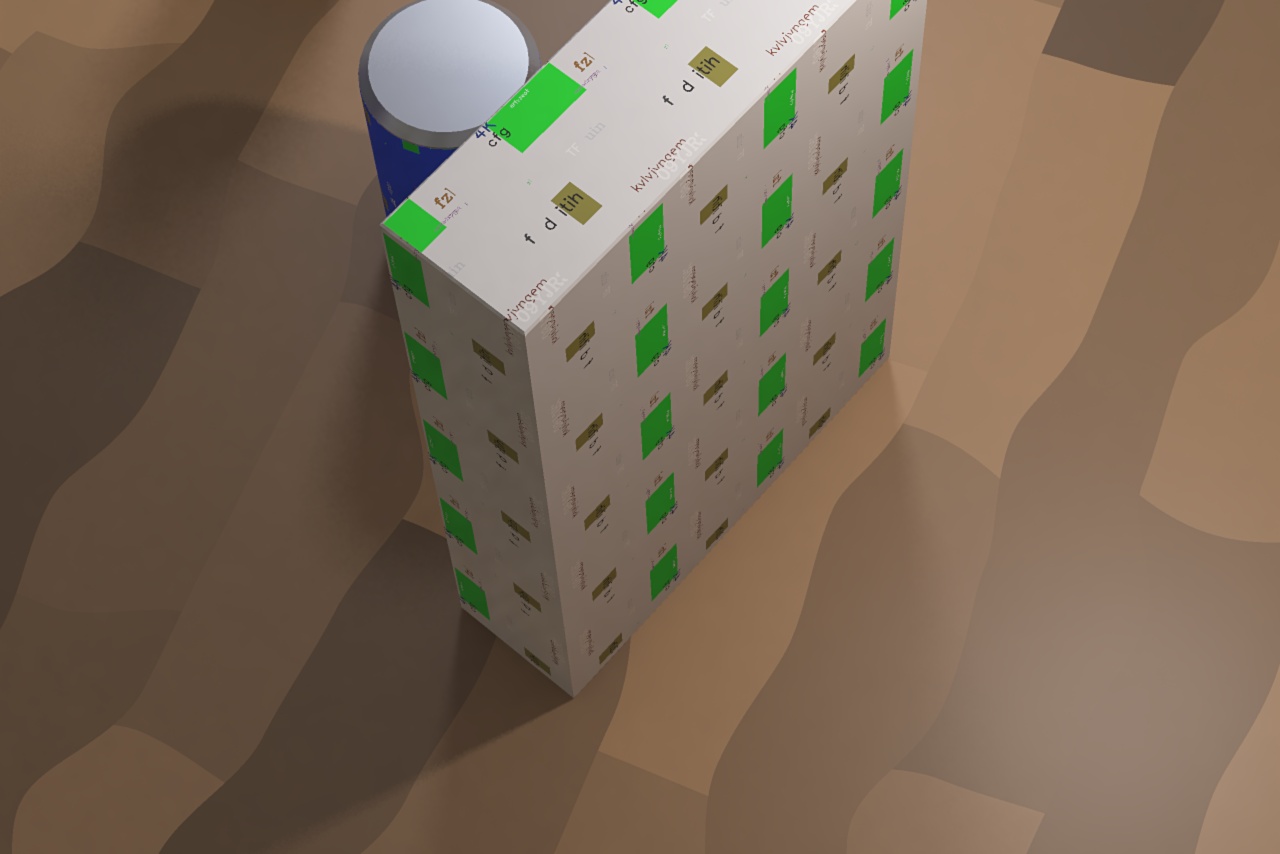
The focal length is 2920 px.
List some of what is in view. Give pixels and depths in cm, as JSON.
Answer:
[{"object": "box", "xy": [650, 297], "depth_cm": 87.7}]

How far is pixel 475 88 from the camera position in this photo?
3.429ft

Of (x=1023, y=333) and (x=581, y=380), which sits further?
(x=1023, y=333)

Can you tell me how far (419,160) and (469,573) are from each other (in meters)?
0.15

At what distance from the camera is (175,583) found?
1096 millimetres

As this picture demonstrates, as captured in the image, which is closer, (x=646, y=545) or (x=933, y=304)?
(x=646, y=545)

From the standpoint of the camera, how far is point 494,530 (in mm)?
981

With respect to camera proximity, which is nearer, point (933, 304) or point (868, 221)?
point (868, 221)

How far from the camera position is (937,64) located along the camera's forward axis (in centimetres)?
118.9

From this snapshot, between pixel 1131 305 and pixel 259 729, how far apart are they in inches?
14.69

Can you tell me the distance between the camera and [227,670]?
3.544ft

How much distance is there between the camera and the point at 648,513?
1.01 meters

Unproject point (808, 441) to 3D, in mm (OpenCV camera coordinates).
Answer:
(64, 6, 1111)

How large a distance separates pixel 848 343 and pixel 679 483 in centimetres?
10.1

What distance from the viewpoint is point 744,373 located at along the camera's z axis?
1.00 metres

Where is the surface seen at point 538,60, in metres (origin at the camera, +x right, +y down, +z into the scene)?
(-0.037, -0.132, 1.054)

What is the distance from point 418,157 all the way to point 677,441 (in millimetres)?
152

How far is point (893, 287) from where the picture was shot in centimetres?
107.6
